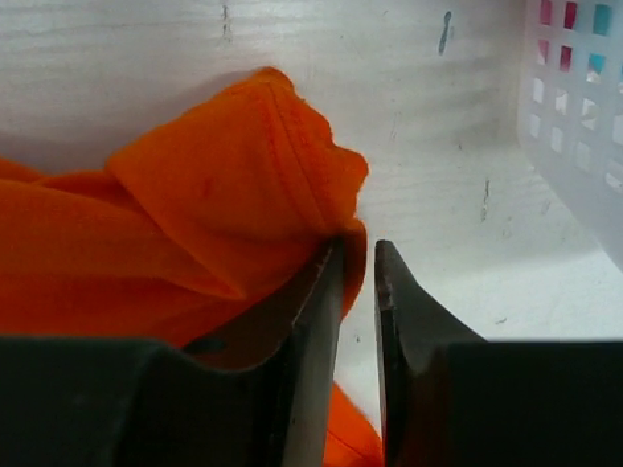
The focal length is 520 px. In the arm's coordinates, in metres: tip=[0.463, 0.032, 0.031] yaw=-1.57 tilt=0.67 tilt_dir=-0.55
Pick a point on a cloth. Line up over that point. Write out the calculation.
Cloth: at (160, 244)
Going straight down, the gripper lands at: (353, 247)
Offset right in the image ≈ -0.052 m
Offset up in the image ≈ 0.010 m
Image right, in the arm's axes = (cos(yaw), sin(yaw)) = (cos(-1.57), sin(-1.57)) = (0.001, -1.000)
Image up, in the arm's axes = (-sin(yaw), cos(yaw)) = (1.000, 0.001)
Move = offset right × image right + offset up × image up = -0.052 × (0.001, -1.000) + 0.010 × (1.000, 0.001) = (0.010, 0.052) m
Target = tip + move = (0.463, 0.032) + (0.010, 0.052) = (0.473, 0.084) m
Length of the move = √(0.010² + 0.052²) = 0.053 m
Lined up before moving (within 0.02 m)? 0.053 ≥ 0.02, so no
